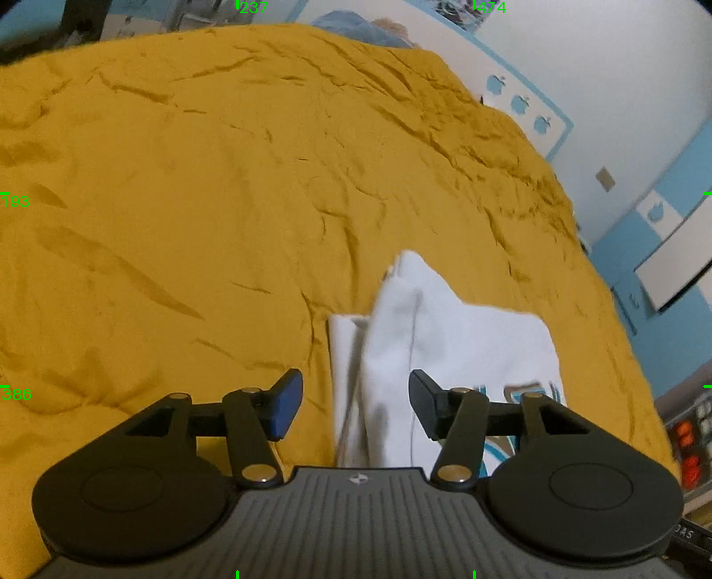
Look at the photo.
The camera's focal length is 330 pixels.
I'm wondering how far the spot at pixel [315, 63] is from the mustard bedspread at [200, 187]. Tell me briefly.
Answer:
624 mm or so.
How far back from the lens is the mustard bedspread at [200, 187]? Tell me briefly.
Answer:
Estimated at 223 mm.
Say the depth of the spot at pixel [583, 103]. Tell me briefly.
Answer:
Looks like 1214 mm.
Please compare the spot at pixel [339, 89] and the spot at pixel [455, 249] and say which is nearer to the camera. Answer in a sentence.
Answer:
The spot at pixel [455, 249] is closer to the camera.
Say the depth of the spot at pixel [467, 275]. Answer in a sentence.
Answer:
It's 370 mm away.
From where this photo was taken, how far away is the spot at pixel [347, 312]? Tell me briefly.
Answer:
Close to 235 mm.
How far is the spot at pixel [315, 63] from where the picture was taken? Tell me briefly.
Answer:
635 mm.
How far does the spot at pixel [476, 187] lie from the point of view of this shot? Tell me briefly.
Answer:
Depth: 676 mm.
